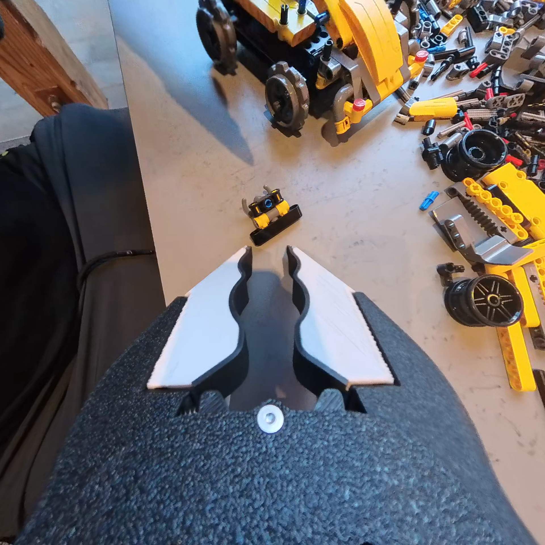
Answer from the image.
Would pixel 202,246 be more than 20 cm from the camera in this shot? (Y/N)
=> N.
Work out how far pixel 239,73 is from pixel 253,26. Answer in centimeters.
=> Approximately 3.1 cm.
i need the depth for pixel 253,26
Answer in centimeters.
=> Approximately 17.0 cm.
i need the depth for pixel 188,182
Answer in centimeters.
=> Approximately 16.8 cm.
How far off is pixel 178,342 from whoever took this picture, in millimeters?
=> Approximately 74 mm.
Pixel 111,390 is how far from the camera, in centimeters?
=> Approximately 6.0 cm.
